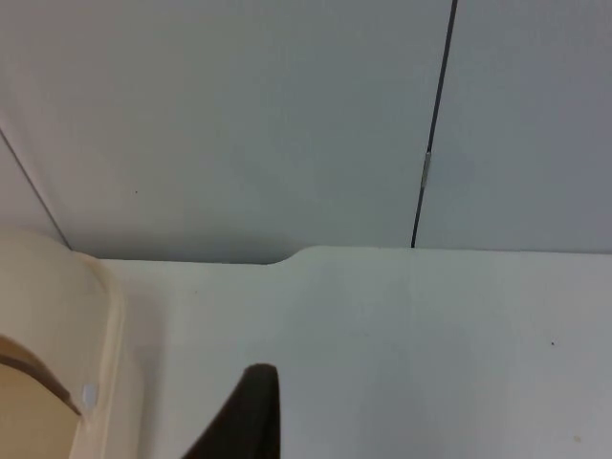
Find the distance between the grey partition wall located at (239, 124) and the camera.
approximately 51.2 cm
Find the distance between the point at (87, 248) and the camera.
approximately 67.9 cm
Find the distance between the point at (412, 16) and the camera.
approximately 41.9 cm
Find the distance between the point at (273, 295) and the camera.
approximately 60.0 cm
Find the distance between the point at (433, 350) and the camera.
approximately 55.4 cm
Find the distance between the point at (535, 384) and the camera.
approximately 52.9 cm
